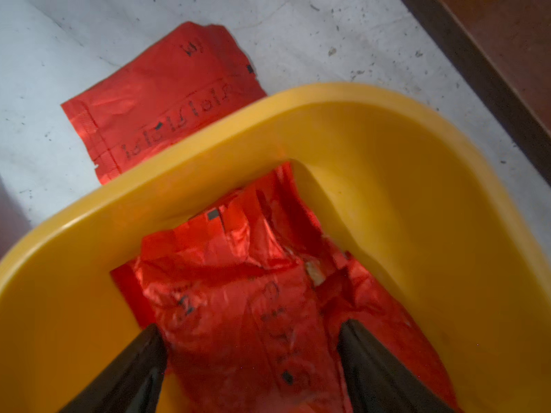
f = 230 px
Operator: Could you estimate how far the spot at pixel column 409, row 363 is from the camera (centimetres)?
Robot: 11 centimetres
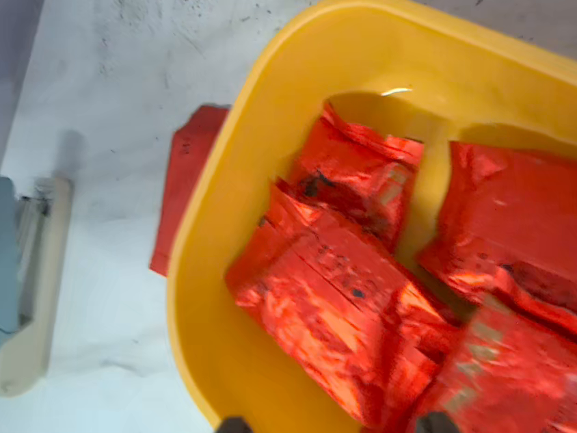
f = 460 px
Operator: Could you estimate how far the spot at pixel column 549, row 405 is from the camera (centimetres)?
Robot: 14 centimetres
